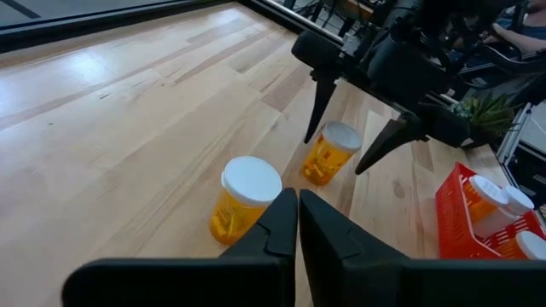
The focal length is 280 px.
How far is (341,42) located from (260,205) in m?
0.676

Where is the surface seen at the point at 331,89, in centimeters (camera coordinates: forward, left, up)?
(28.2, -5.8, 6.7)

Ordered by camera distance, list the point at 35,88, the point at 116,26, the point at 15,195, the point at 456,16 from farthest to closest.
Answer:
1. the point at 116,26
2. the point at 35,88
3. the point at 456,16
4. the point at 15,195

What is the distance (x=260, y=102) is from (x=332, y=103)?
0.153 metres

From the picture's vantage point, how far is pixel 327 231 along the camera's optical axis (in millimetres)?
71

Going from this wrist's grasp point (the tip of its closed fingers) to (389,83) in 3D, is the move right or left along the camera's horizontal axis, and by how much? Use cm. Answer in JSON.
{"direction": "right", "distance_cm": 8.1}

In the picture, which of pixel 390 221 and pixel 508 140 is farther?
pixel 508 140

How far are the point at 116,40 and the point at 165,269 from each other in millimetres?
443

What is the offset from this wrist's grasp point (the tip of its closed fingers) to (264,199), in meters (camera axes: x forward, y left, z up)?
(0.083, 0.017, -0.011)

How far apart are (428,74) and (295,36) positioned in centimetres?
54.9

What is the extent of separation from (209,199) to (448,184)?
0.328 meters

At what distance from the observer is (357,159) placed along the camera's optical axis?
0.399 metres

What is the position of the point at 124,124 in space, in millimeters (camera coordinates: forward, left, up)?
(283, 155, 33)

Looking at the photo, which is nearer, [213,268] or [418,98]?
[213,268]

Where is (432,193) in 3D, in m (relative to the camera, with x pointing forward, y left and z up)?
(0.411, -0.235, -0.056)

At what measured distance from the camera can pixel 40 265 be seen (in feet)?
0.572

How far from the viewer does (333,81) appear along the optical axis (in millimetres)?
276

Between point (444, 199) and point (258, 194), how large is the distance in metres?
0.307

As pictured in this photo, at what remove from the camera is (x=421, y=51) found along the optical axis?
0.208 m

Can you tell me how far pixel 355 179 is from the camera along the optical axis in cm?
36.4

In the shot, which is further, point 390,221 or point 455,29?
point 390,221

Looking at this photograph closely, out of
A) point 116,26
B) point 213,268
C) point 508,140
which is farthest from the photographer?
point 508,140

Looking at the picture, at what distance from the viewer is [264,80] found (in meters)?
0.465

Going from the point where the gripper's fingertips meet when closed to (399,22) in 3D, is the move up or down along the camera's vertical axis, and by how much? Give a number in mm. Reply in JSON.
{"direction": "up", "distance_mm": 137}

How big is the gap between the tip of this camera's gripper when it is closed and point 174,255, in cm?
14.4

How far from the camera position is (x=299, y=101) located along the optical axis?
1.505ft

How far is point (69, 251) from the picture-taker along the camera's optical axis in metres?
0.185
